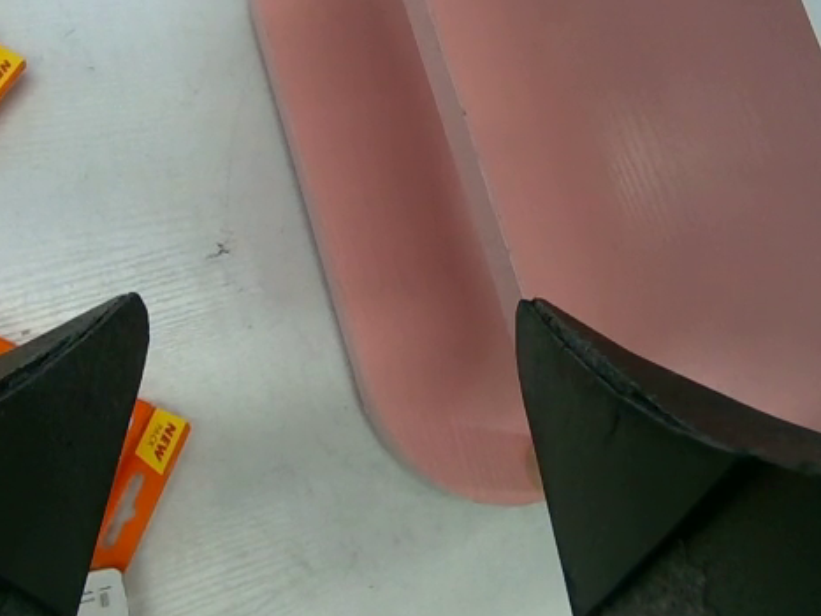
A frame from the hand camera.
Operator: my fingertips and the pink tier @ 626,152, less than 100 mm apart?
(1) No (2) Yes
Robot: (1)
